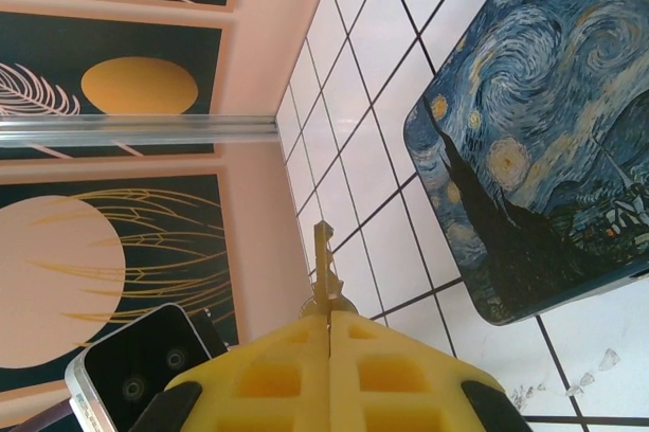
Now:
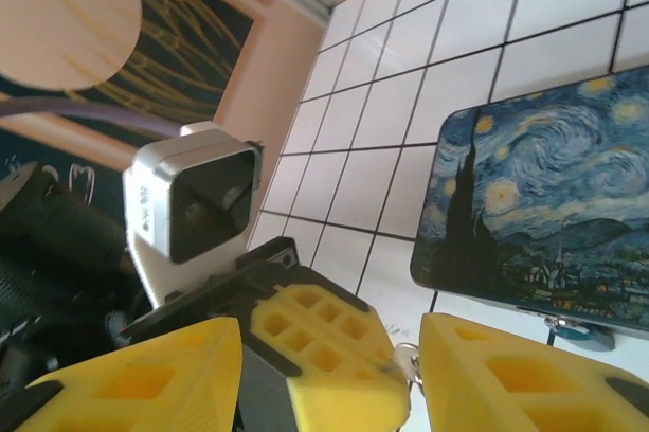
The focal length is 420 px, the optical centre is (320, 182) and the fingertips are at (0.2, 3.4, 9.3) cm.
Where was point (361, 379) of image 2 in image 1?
out of view
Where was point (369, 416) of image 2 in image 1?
out of view
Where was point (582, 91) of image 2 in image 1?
out of view
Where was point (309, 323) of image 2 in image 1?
out of view
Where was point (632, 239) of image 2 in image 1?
out of view
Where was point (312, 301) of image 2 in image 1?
out of view
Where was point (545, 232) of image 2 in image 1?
[586, 163]
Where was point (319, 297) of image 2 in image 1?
out of view
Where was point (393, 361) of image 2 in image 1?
out of view
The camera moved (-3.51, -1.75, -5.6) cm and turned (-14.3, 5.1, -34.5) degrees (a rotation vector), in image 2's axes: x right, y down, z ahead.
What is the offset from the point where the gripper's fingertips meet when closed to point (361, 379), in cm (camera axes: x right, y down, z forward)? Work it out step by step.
Same point in image 1: out of view, so can't triangulate
Depth ≈ 13.6 cm
Right of the camera = (x - centre x) * depth / focal length = (361 - 320) * 13.6 / 420 = 1.3 cm
Down from the camera = (y - centre y) * depth / focal length = (379 - 182) * 13.6 / 420 = 6.4 cm
Offset = (right, down, depth) - fingertips = (1.3, 6.4, 13.6) - (0.2, 3.4, 9.3) = (1.1, 3.0, 4.3) cm
Would closing now pinch that exact spot? no
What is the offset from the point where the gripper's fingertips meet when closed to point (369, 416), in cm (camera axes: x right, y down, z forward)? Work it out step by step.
Same point in image 1: out of view, so can't triangulate
Depth ≈ 13.6 cm
Right of the camera = (x - centre x) * depth / focal length = (369 - 320) * 13.6 / 420 = 1.6 cm
Down from the camera = (y - centre y) * depth / focal length = (416 - 182) * 13.6 / 420 = 7.6 cm
Offset = (right, down, depth) - fingertips = (1.6, 7.6, 13.6) - (0.2, 3.4, 9.3) = (1.4, 4.2, 4.3) cm
Would closing now pinch that exact spot? no
